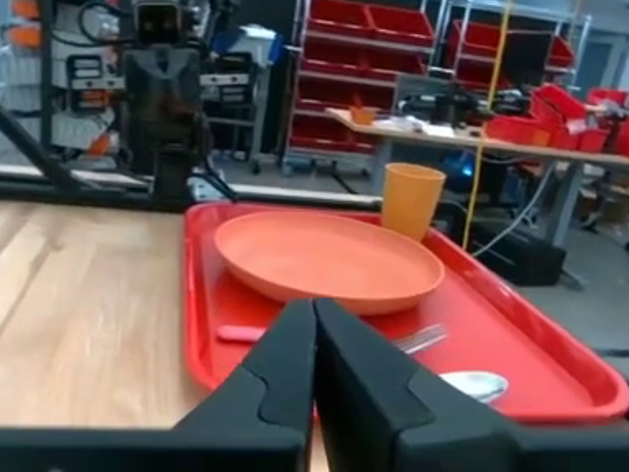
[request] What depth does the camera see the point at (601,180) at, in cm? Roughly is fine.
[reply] 411
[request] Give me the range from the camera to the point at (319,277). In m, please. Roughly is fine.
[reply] 0.59
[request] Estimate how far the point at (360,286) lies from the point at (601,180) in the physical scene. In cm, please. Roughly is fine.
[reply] 410
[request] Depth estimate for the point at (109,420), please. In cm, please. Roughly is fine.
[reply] 33
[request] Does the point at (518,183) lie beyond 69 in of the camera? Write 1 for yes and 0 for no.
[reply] 1
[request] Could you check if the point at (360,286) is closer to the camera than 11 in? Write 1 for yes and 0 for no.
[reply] 0
